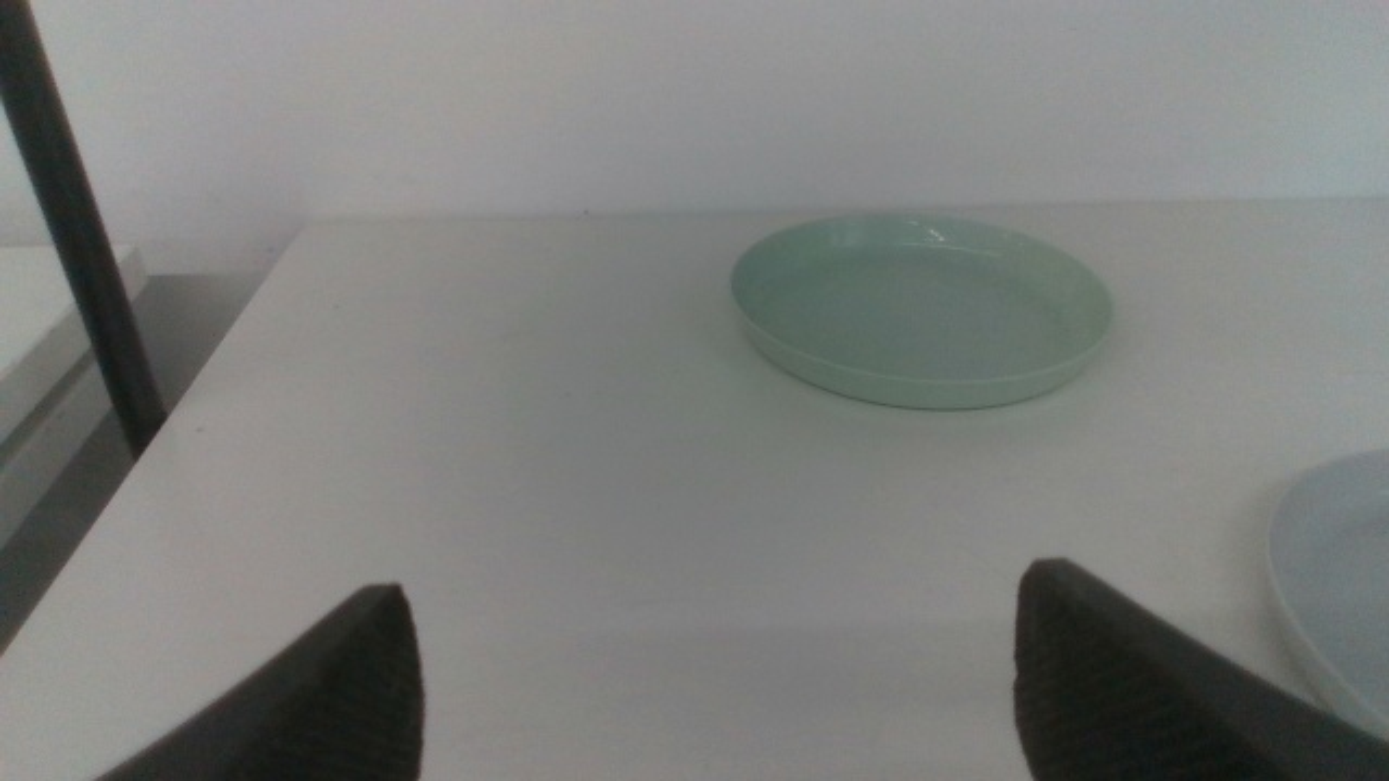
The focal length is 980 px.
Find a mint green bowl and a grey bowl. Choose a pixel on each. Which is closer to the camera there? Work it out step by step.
Mint green bowl: at (923, 306), depth ≈ 51.3 cm
Grey bowl: at (1335, 573), depth ≈ 33.7 cm
Compare the depths: 33.7 < 51.3
Answer: grey bowl
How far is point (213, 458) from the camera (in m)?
0.409
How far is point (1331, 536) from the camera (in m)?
0.353
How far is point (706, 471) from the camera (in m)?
0.398
